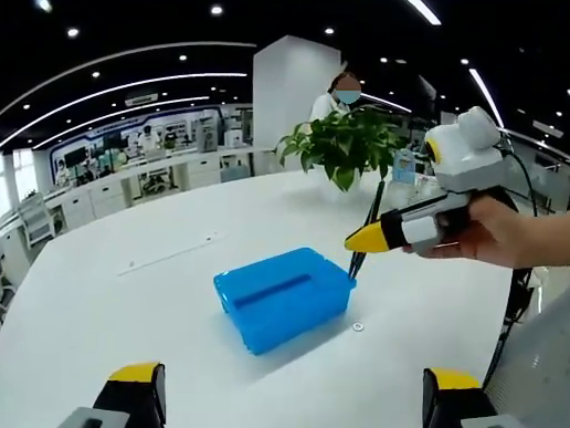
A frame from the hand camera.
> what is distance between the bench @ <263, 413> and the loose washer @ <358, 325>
6.9 inches
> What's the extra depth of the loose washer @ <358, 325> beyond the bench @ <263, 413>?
4.4 inches
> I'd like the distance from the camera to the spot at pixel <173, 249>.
19.6 inches
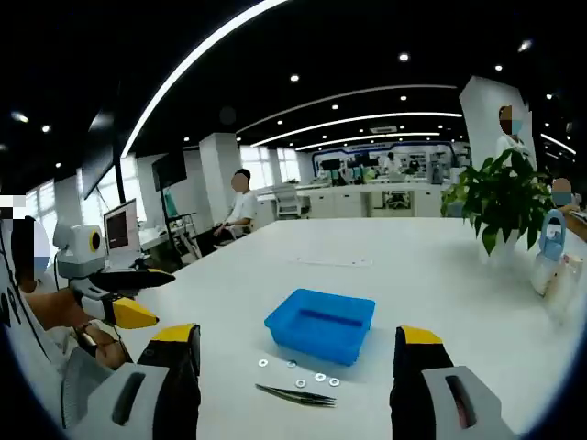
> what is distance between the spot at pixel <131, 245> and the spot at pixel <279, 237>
27.8 inches
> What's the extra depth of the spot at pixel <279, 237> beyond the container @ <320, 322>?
23.3 inches
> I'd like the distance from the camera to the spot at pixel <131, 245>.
23.8 inches
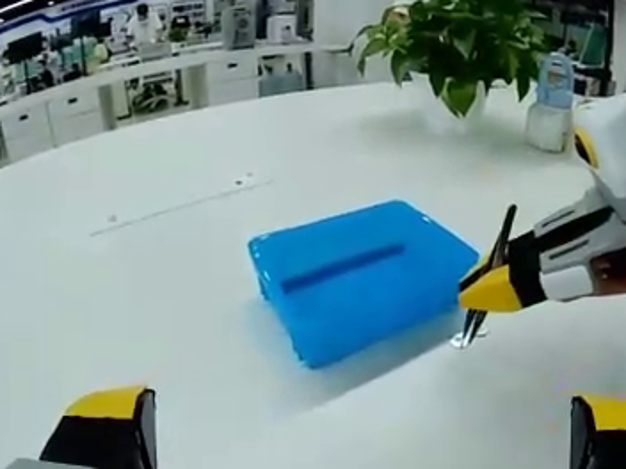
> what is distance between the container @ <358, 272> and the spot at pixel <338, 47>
115.1 inches
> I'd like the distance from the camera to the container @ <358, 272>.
14.2 inches
